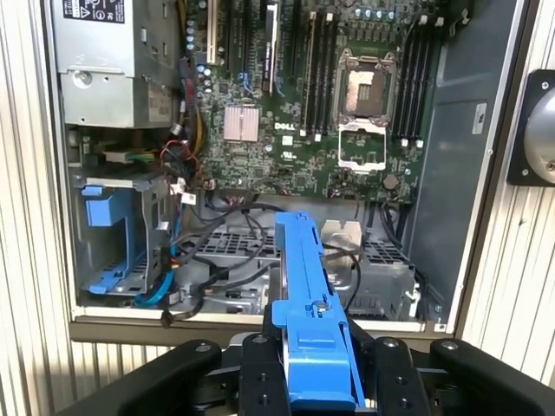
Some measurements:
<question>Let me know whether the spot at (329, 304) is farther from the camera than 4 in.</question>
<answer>Yes.</answer>
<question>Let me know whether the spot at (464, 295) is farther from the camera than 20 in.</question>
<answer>No.</answer>
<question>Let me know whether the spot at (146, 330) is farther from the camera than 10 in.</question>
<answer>Yes.</answer>
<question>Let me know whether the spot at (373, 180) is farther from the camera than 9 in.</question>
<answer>Yes.</answer>
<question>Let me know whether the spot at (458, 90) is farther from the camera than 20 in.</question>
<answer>No.</answer>
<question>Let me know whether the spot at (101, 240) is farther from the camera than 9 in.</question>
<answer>Yes.</answer>
